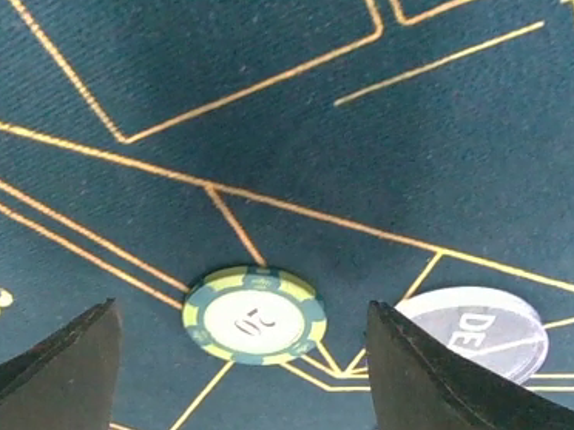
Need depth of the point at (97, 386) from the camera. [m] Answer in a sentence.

The range from the camera to the point at (97, 386) is 0.127 m.

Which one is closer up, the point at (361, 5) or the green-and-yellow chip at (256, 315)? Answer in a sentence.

Comparing the point at (361, 5) and the green-and-yellow chip at (256, 315), the smaller distance from the camera belongs to the point at (361, 5).

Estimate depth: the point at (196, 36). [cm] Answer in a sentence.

From the viewpoint of this photo, the point at (196, 36) is 11.6 cm away.

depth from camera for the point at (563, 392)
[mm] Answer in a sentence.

The camera is separated from the point at (563, 392) by 194 mm.

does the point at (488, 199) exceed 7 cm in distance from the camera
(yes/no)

Yes

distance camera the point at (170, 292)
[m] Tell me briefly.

The depth of the point at (170, 292) is 0.166 m.

